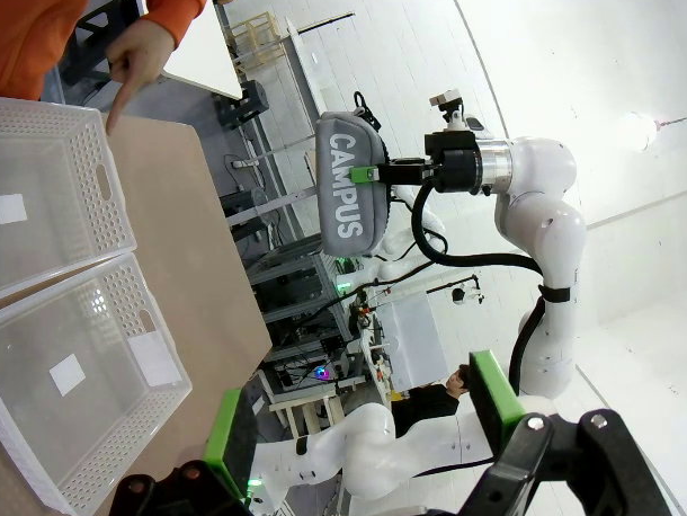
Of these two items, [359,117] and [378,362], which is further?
[378,362]

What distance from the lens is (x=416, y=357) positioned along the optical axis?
103.04 inches

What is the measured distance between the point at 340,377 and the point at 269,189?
2.066 metres

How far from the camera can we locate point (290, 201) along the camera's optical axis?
8.136 ft

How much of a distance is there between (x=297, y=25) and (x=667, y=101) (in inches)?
161.94

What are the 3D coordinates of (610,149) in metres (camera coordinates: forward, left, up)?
(3.531, -2.784, 1.141)

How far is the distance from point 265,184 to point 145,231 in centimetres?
339.2

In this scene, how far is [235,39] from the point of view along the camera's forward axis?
3.908 meters

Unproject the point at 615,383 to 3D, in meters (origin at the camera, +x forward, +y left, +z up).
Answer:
(3.087, -2.522, -1.163)

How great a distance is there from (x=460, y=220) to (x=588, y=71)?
2.134m

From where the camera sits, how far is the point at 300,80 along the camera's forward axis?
3047 mm

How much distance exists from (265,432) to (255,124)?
9.418 ft

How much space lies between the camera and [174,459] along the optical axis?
539 millimetres

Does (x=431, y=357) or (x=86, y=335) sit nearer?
(x=86, y=335)

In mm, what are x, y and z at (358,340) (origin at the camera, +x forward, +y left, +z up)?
(2695, -101, -552)

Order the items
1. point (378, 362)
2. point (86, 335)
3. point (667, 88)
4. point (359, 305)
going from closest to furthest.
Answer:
point (86, 335), point (378, 362), point (359, 305), point (667, 88)

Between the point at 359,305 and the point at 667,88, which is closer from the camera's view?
the point at 359,305

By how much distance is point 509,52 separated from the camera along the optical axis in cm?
348.7

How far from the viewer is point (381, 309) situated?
9.115ft

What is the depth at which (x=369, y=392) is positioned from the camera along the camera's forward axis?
9.271ft

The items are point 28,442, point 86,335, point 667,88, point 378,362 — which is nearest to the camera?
point 28,442

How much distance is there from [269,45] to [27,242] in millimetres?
3665

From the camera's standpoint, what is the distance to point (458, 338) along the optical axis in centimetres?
423.8
